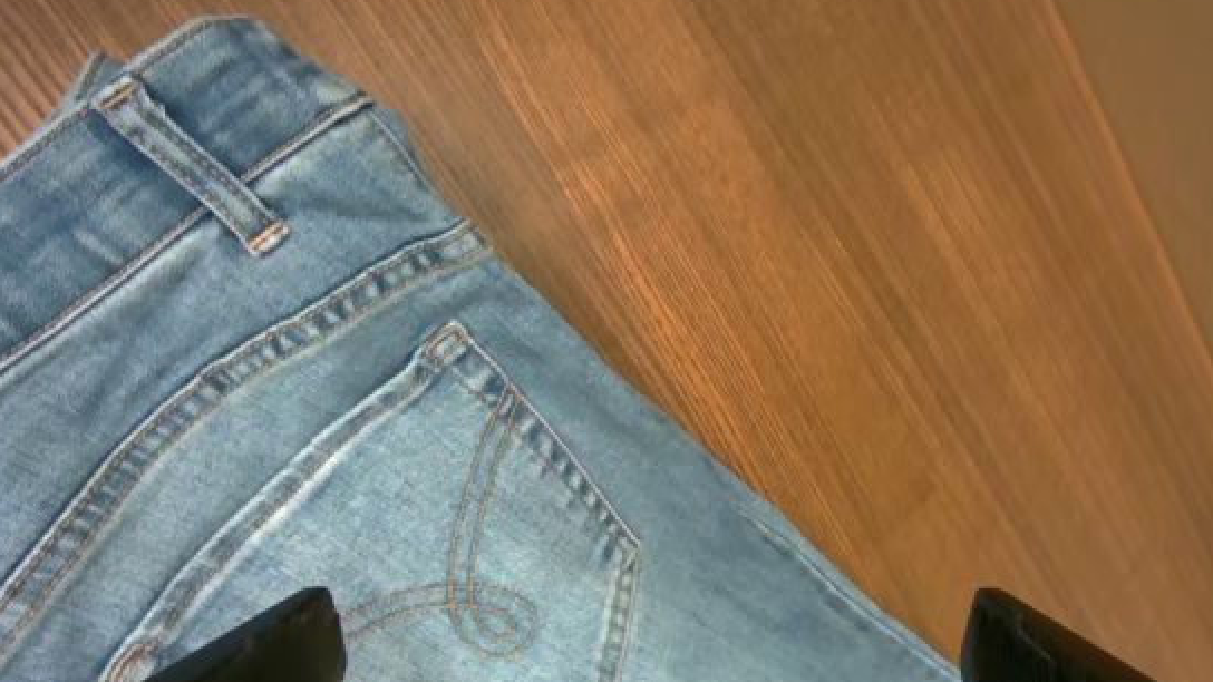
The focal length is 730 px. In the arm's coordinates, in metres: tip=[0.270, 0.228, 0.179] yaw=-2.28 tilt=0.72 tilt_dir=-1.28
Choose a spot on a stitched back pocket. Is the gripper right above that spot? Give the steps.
Stitched back pocket: at (438, 513)
Spot straight below the gripper: (432, 517)
Gap right in the picture ≈ 0.002 m
Gap up in the picture ≈ 0.001 m
Picture right, in the arm's axes = (cos(yaw), sin(yaw)) = (cos(-2.28), sin(-2.28)) = (-0.651, -0.759)
Picture up, in the arm's axes = (-sin(yaw), cos(yaw)) = (0.759, -0.651)
Move = gap right * picture right + gap up * picture up = 0.002 * (-0.651, -0.759) + 0.001 * (0.759, -0.651) = (-0.001, -0.002) m
New position = tip + move = (0.270, 0.228) + (-0.001, -0.002) = (0.269, 0.226) m
Length of the move = sqrt((-0.001)^2 + (-0.002)^2) = 0.002 m
Lined up (within 0.02 m)? 0.002 < 0.02, so yes
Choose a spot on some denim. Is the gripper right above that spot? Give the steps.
Denim: at (279, 404)
Spot straight below the gripper: (432, 517)
Gap right in the picture ≈ -0.054 m
Gap up in the picture ≈ 0.040 m
Picture right, in the arm's axes = (cos(yaw), sin(yaw)) = (cos(-2.28), sin(-2.28)) = (-0.651, -0.759)
Picture up, in the arm's axes = (-sin(yaw), cos(yaw)) = (0.759, -0.651)
Move = gap right * picture right + gap up * picture up = -0.054 * (-0.651, -0.759) + 0.040 * (0.759, -0.651) = (0.066, 0.015) m
New position = tip + move = (0.270, 0.228) + (0.066, 0.015) = (0.336, 0.243) m
Length of the move = sqrt(0.066^2 + 0.015^2) = 0.068 m
Lined up (within 0.02 m)? 0.068 >= 0.02, so no
